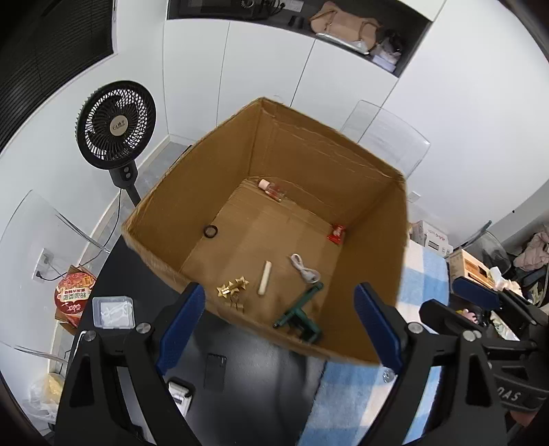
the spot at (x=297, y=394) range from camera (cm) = 29
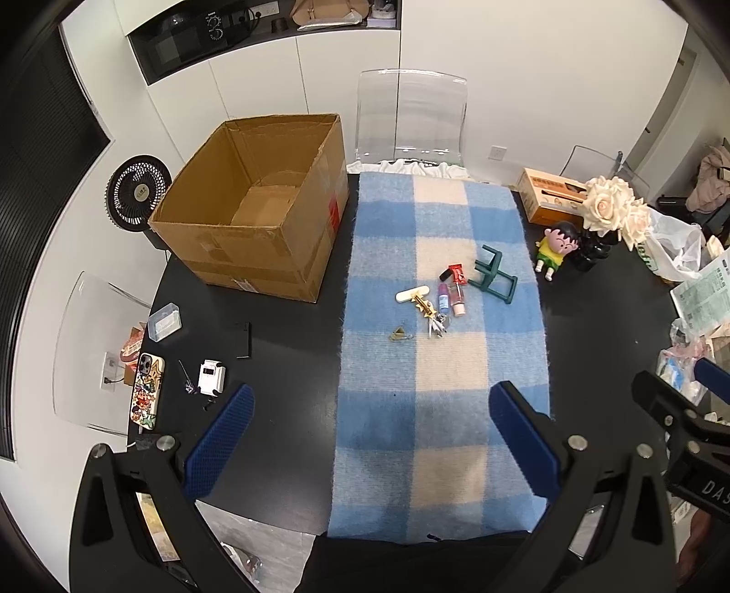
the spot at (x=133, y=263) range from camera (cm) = 99
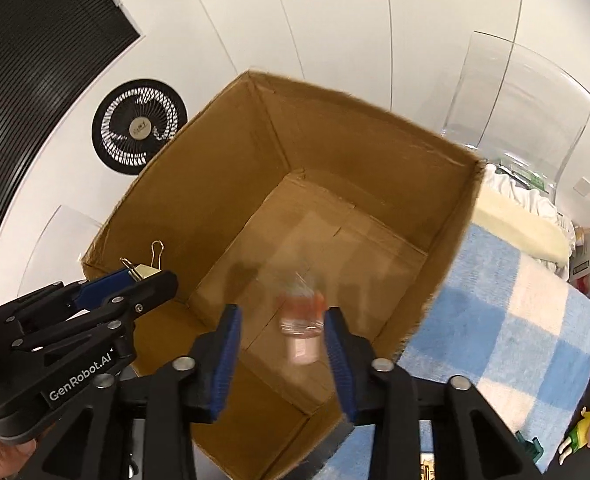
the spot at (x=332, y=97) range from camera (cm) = 23
